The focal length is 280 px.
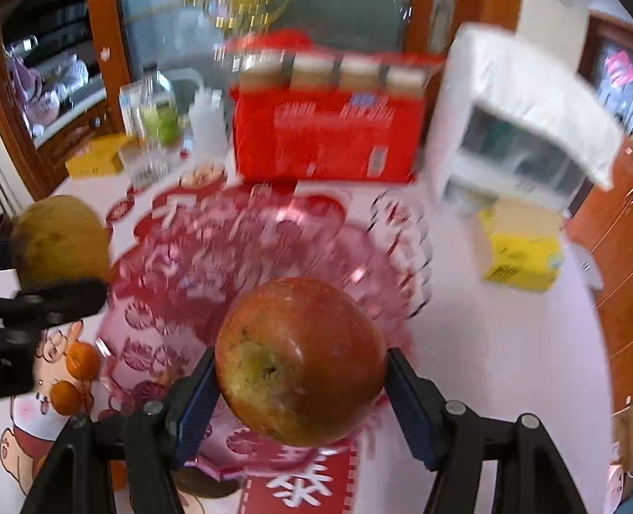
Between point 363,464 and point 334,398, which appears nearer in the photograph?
point 334,398

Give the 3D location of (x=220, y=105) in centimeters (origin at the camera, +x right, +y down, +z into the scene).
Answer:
(-16.4, -26.8, 41.7)

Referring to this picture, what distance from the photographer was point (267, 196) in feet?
0.976

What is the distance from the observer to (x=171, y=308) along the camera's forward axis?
0.253 meters

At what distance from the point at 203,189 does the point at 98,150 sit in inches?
12.74

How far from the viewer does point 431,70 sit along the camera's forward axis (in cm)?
32.0

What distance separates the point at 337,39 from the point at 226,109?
0.832 ft

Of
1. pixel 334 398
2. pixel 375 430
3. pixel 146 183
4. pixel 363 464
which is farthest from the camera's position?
pixel 146 183

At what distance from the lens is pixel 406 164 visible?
0.411 m

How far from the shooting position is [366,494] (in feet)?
0.565

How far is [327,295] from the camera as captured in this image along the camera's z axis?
10.4 cm

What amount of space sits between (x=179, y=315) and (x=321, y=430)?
0.225 metres

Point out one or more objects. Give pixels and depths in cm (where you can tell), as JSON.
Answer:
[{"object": "white appliance", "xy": [527, 119]}, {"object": "red apple", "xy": [300, 361], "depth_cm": 8.3}, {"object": "yellow box", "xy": [522, 251], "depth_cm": 29.7}, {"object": "bowl", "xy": [230, 260], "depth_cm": 30.5}]

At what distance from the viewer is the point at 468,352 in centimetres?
26.5

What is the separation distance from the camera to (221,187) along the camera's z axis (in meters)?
0.417

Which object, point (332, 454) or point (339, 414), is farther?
point (332, 454)

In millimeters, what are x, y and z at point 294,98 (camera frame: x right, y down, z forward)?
(-26, -208, 322)

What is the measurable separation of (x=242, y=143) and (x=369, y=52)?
0.984 ft
